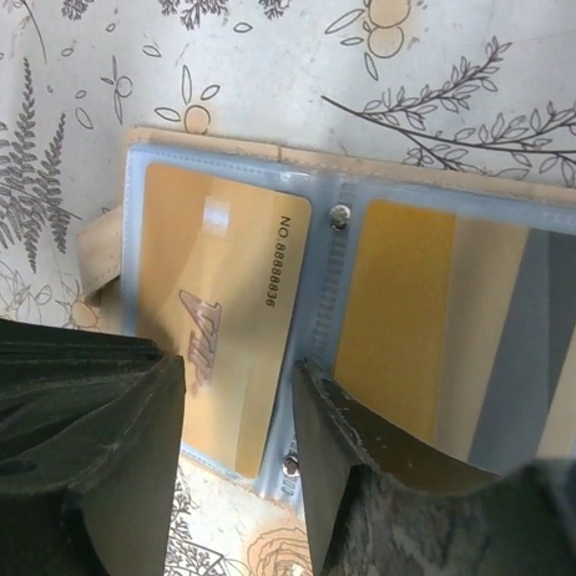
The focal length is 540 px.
Operator: Which piece, left or right, would the grey-striped gold card located at <480, 323> land in if the picture were sliced top to bottom at a point between the grey-striped gold card located at <480, 323> and the sleeved gold card located at <218, 261>?
Robot: Right.
Operator: Suppose someone at the camera is told the sleeved gold card located at <218, 261> is leftward of the grey-striped gold card located at <480, 323>. Were they told the truth?
Robot: Yes.
